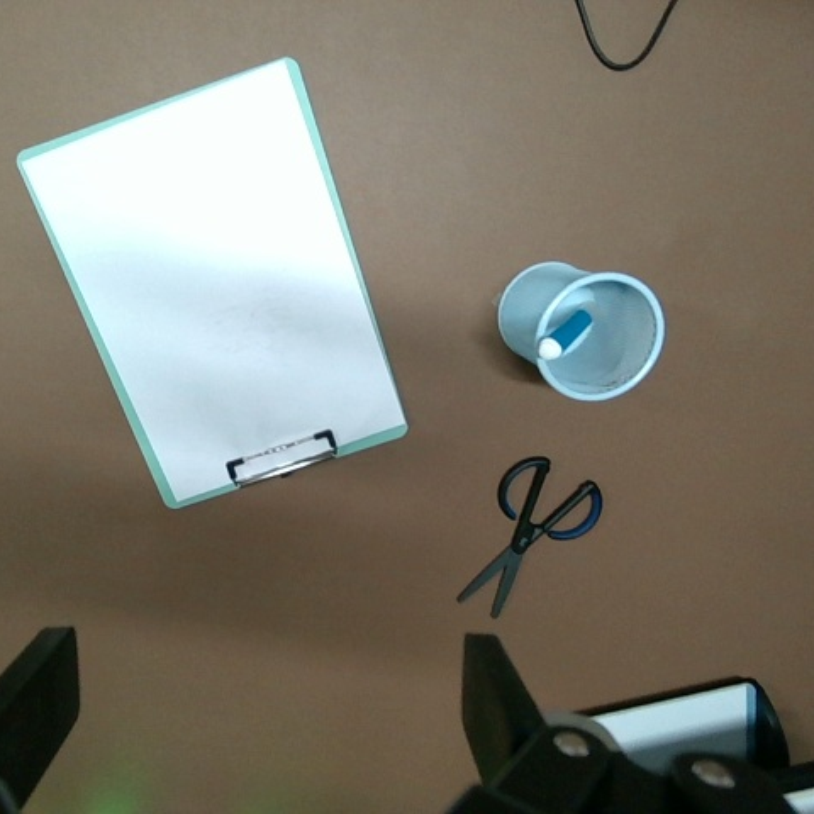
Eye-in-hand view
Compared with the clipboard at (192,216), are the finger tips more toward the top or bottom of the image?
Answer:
bottom
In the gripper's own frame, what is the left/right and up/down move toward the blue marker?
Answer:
right: 0.180 m / up: 0.074 m
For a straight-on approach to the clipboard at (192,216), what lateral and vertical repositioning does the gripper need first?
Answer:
left: 0.084 m / up: 0.169 m
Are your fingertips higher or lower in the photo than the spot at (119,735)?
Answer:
higher
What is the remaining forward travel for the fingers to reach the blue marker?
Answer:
approx. 0.300 m
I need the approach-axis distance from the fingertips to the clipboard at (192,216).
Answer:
approx. 0.366 m
